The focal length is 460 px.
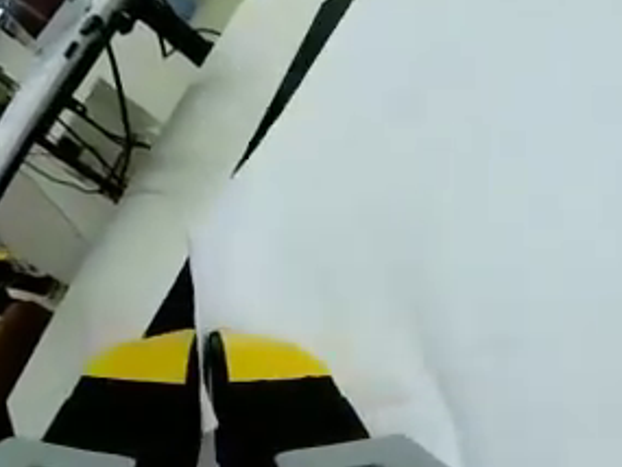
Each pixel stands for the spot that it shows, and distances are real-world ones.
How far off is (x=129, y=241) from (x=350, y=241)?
22.7cm

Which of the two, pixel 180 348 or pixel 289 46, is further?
pixel 289 46

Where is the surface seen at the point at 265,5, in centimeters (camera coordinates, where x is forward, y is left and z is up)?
(43.4, 4.1, 23.4)

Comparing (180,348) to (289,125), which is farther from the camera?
(289,125)

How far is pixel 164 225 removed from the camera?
0.331 metres

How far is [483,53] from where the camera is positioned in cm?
19.6

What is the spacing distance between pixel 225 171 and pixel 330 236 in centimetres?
13.1

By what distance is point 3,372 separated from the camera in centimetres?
99.4

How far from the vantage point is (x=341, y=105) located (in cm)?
25.0

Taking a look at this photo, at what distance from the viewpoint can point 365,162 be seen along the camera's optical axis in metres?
0.214

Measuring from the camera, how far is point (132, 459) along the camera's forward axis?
0.066 metres

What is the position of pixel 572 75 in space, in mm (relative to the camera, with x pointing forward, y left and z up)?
(154, -107, 53)

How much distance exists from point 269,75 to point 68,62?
0.164m

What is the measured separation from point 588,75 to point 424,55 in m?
0.098

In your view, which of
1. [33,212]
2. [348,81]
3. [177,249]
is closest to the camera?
[348,81]

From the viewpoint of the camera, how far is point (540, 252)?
0.138m

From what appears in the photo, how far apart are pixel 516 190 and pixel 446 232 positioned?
0.030 metres

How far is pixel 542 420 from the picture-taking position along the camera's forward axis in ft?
0.362

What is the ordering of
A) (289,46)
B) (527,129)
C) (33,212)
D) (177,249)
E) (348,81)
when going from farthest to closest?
(33,212)
(289,46)
(177,249)
(348,81)
(527,129)

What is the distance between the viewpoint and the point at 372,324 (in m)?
0.170

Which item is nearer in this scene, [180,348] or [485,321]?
[180,348]

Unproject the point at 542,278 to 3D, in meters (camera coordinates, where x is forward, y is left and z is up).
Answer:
(0.133, -0.073, -0.017)

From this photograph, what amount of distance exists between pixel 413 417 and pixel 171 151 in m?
0.329
